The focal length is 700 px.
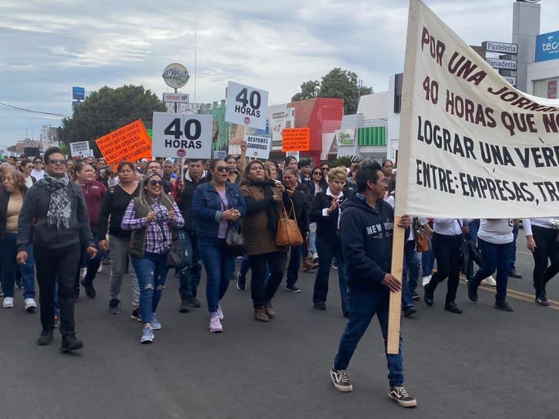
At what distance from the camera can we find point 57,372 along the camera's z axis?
20.4 feet

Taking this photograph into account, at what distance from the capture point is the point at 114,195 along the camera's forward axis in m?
8.11

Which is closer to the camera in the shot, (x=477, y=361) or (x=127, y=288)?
(x=477, y=361)

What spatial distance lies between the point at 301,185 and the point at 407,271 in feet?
11.8

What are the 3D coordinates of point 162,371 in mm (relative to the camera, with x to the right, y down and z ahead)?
(-1034, 1430, 6232)

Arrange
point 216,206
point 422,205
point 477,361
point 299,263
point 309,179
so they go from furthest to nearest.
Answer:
point 309,179 > point 299,263 > point 216,206 > point 477,361 > point 422,205

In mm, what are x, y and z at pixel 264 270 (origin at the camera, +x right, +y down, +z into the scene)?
(-170, 699, 8046)

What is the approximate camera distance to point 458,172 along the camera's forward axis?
499 centimetres

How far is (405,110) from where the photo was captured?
192 inches

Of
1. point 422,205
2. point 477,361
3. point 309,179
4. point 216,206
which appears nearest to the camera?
point 422,205

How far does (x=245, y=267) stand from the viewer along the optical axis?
1025 cm

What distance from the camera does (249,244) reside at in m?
7.86

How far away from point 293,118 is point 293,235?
4479cm

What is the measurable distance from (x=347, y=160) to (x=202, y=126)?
10.0 meters

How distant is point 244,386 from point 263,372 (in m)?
0.39

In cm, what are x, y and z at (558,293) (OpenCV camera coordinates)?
(402, 121, 987)

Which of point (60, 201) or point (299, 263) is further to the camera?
point (299, 263)

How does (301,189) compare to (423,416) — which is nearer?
(423,416)

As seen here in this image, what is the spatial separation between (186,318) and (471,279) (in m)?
3.85

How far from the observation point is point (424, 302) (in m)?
9.20

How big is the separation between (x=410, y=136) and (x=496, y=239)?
404cm

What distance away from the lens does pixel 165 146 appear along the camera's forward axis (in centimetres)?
1285

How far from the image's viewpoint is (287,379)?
5.94m
